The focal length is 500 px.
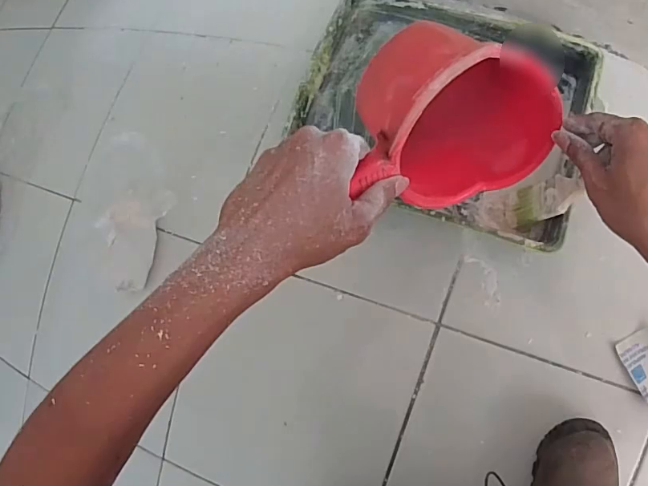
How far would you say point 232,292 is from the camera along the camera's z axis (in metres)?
0.280

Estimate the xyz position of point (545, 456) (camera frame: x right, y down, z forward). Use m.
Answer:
(0.242, 0.237, 0.474)

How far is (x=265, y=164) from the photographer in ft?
1.079

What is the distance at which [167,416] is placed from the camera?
2.067 ft

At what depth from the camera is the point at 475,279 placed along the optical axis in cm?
56.4

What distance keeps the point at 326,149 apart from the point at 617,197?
0.681ft

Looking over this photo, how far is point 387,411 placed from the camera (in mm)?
566

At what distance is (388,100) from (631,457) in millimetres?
502

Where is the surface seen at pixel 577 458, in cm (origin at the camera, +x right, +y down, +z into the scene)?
(26.2, 22.6, 43.4)

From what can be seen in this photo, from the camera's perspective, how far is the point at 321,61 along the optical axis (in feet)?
1.950

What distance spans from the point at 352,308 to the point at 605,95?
0.440 m

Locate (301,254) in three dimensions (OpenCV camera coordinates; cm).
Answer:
(-1.4, 0.7, 30.5)

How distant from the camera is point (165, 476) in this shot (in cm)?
62.0

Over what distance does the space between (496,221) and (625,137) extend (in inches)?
10.19

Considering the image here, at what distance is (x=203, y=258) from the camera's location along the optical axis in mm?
295

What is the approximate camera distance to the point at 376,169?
1.177 feet
